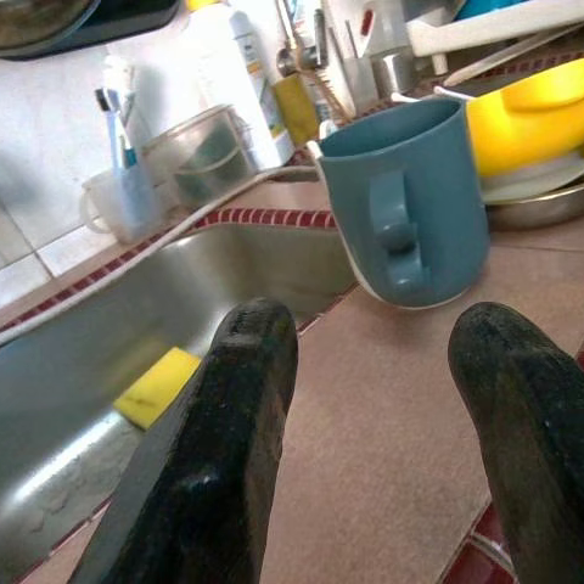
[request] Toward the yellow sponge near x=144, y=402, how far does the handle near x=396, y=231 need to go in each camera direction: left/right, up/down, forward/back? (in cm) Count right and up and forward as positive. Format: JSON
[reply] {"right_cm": -23.3, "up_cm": -14.6, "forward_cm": 32.0}
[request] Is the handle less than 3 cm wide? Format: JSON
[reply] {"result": true}
